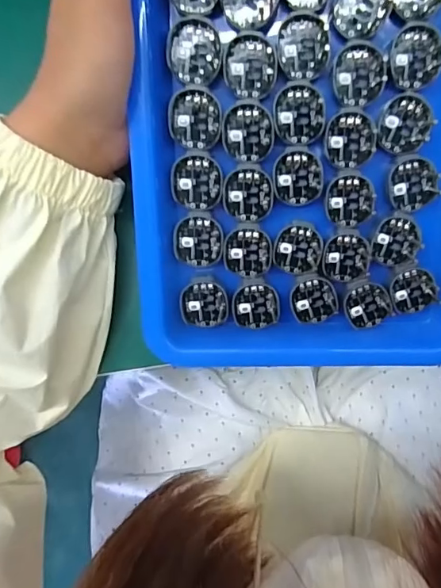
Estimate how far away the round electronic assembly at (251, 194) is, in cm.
23.7
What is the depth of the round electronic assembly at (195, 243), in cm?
24.2
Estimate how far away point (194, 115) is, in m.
0.223
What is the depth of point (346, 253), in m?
0.245
